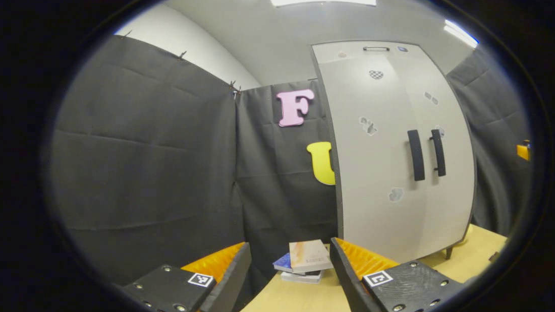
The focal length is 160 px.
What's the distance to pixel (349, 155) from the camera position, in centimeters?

42.3

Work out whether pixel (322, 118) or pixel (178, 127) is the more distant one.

pixel (322, 118)

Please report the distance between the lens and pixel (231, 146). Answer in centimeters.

112.7

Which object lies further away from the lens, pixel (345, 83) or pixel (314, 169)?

pixel (314, 169)

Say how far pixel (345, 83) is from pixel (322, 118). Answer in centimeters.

69.5

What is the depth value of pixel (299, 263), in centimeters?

56.0

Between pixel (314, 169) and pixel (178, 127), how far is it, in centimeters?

88.8

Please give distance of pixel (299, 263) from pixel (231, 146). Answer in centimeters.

94.3

